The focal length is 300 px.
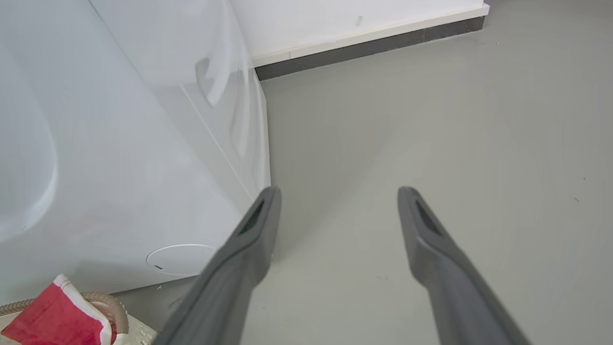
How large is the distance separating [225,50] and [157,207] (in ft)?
1.012

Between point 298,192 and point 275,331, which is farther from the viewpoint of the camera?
point 298,192

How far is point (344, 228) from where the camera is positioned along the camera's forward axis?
549mm

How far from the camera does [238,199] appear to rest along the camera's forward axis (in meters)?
0.408

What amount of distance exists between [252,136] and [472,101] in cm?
52.0

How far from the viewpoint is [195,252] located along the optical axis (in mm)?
450

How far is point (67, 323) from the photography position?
1.290ft

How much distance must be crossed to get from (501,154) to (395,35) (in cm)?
45.9

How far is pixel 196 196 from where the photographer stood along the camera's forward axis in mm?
354

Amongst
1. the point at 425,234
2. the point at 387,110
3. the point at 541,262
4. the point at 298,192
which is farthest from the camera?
the point at 387,110

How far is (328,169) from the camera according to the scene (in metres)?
0.645

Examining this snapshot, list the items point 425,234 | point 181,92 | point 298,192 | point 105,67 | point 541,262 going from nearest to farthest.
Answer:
point 425,234, point 105,67, point 181,92, point 541,262, point 298,192

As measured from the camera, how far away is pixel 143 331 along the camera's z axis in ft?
1.295

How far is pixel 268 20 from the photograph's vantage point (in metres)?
0.795

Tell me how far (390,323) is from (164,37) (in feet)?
1.517

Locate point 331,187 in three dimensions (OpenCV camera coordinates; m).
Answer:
(0.051, 0.030, 0.614)

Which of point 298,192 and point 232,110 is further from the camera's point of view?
point 298,192

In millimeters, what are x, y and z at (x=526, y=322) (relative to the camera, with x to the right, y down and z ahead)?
(315, 215, 385)

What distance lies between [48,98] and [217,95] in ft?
0.662

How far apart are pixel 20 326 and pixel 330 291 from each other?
41.2cm

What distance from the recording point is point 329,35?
832 mm

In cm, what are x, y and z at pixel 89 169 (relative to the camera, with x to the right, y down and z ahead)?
(-20.8, -0.3, 29.8)

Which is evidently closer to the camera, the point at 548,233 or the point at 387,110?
the point at 548,233
